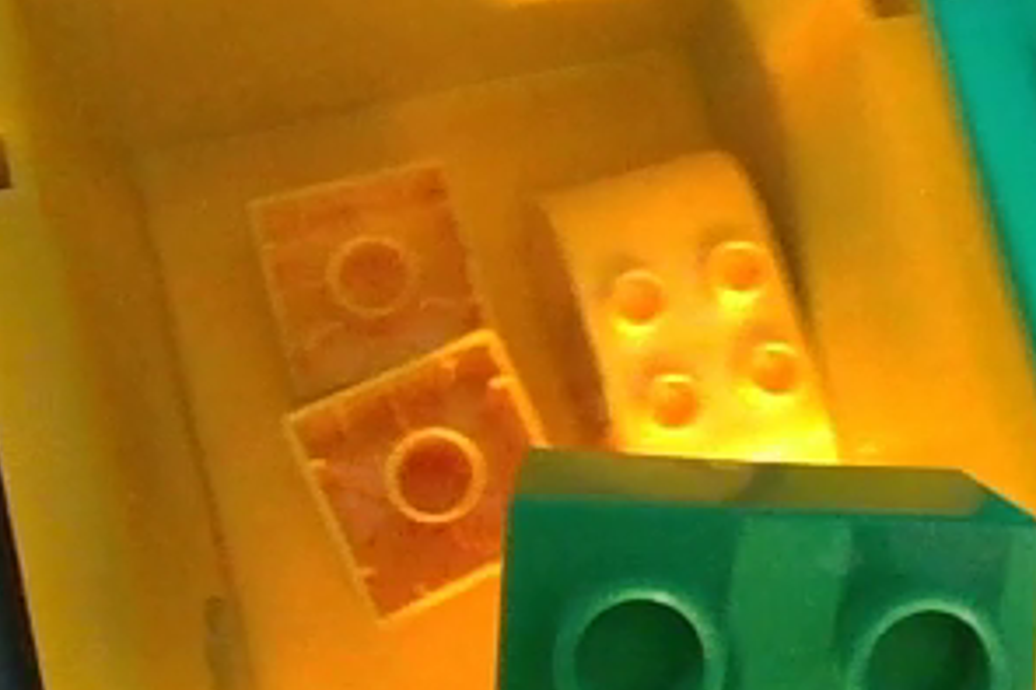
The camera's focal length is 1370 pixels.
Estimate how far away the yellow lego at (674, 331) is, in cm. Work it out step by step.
True size: about 3.2 cm
Edge pixels: (588, 354), (791, 300)
Apparent size = sqrt((791 - 588)^2 + (354 - 300)^2) = 210 px
Depth = focal length * true size / apparent size = 1370 * 3.2 / 210 = 20.9 cm
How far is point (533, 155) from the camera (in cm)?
24.2
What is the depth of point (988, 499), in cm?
8.3
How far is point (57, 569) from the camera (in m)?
0.145
